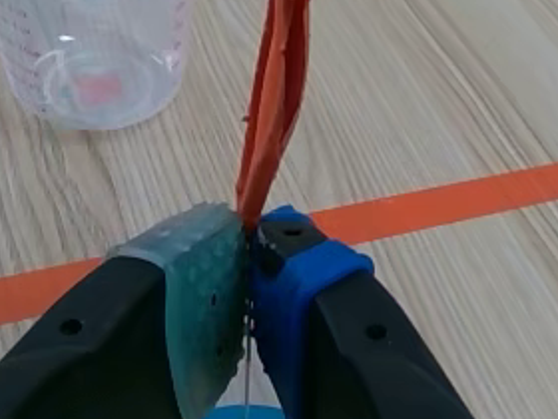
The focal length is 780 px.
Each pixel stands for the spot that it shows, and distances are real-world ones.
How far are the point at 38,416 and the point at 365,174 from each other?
0.273 m

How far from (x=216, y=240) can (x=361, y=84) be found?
0.901ft

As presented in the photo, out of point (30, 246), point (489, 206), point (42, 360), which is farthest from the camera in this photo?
point (489, 206)

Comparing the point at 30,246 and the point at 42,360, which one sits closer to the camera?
the point at 42,360

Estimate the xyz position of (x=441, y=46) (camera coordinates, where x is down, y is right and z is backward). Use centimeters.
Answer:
(-8.4, 8.4, -40.1)

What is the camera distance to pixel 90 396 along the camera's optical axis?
0.084 meters

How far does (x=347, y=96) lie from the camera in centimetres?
36.9

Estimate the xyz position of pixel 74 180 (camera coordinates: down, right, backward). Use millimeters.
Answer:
(-12, -82, -321)

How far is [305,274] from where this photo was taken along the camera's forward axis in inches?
4.00

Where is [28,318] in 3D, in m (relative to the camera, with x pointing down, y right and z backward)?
(0.038, -0.088, -0.279)

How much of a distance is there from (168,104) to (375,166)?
95 mm

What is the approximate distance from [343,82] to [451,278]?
11.7 cm

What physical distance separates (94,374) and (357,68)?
31.6 cm

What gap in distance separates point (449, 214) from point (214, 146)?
105 millimetres

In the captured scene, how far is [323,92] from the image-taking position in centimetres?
37.0

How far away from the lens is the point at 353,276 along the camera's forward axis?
102 millimetres

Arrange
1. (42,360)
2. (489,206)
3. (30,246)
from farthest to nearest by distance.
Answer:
(489,206)
(30,246)
(42,360)

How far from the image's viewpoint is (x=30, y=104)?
32.9 cm

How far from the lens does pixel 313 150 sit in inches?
13.58

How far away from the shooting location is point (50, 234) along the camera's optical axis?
0.995 ft

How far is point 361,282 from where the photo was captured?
0.101 metres
